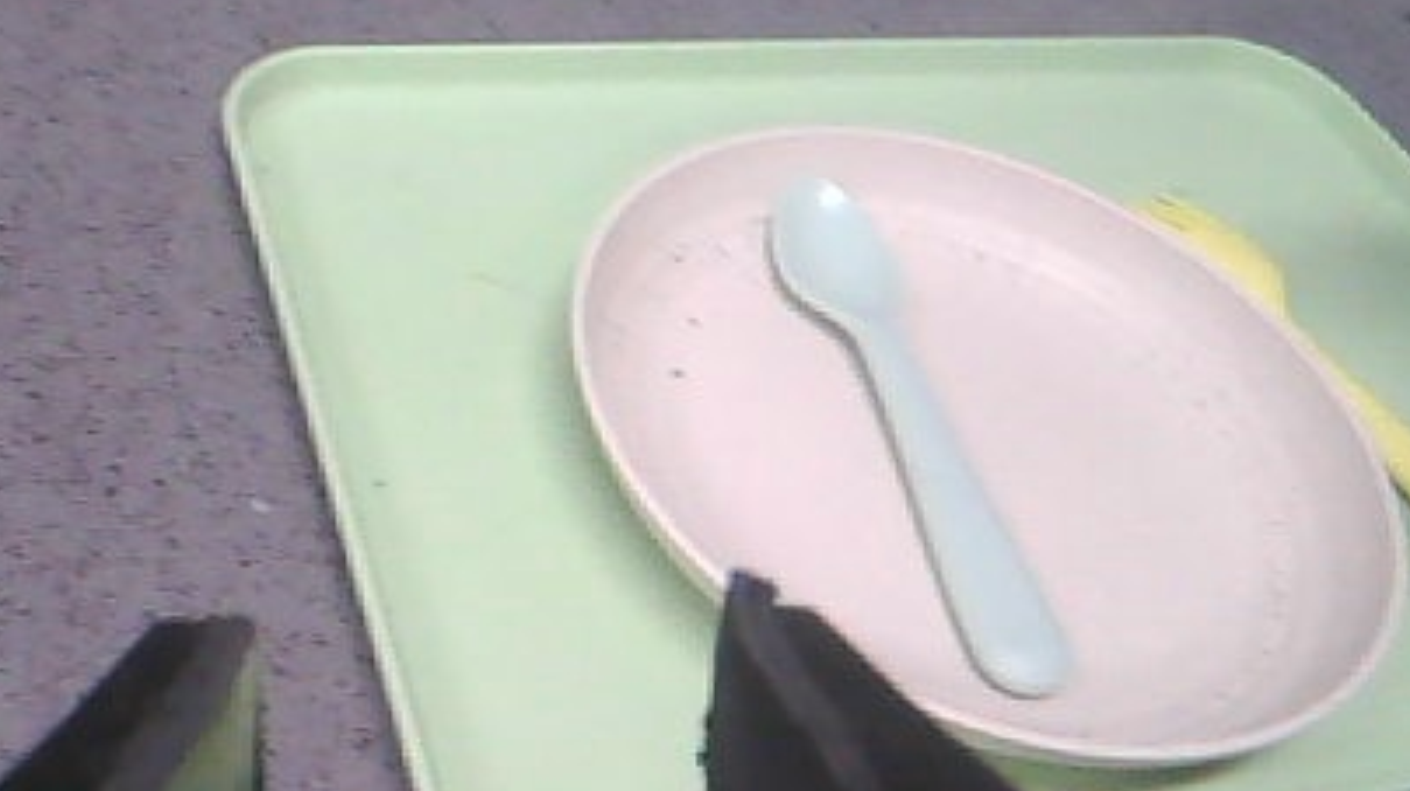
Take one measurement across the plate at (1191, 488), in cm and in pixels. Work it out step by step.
Real size ≈ 19.6 cm
Edges: (607, 221), (1375, 661)
Size in the image = √((1375 - 607)² + (661 - 221)²) = 885 px
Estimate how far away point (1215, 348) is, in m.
0.45
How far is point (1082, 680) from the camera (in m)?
0.38
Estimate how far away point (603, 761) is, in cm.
34.7
